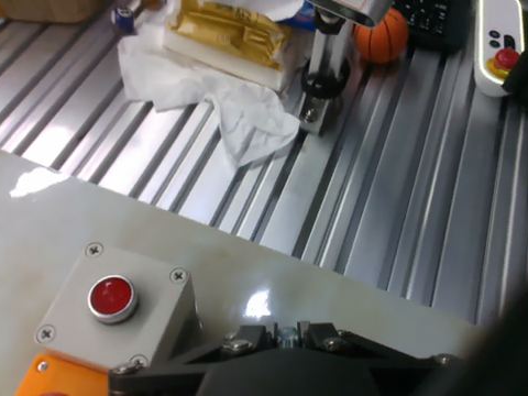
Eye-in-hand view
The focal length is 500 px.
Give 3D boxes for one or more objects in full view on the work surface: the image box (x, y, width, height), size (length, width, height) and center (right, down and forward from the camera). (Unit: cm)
- white tissue: [118, 24, 181, 142]; [21.8, 8.3, 1.6]; [-6.7, -10.9, 52.2] cm

